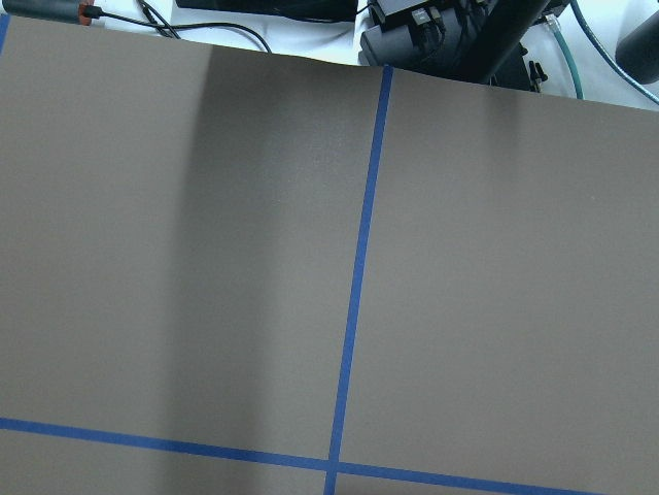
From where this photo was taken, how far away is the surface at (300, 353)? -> 46.5 cm.
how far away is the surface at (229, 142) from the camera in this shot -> 48.5 cm.
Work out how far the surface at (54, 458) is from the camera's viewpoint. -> 44.4 cm.
